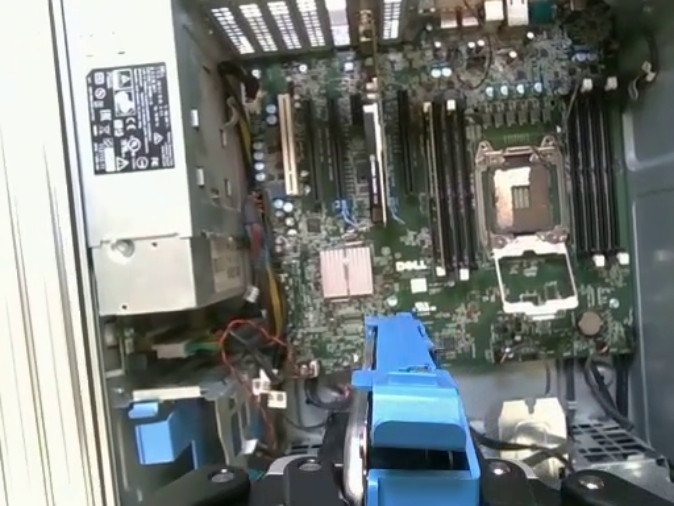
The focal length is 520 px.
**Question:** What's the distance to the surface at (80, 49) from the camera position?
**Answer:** 33.0 centimetres

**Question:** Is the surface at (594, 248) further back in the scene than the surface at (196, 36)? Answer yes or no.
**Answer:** yes

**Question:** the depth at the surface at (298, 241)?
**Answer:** 47.1 centimetres

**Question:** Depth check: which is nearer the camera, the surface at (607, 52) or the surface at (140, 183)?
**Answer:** the surface at (140, 183)

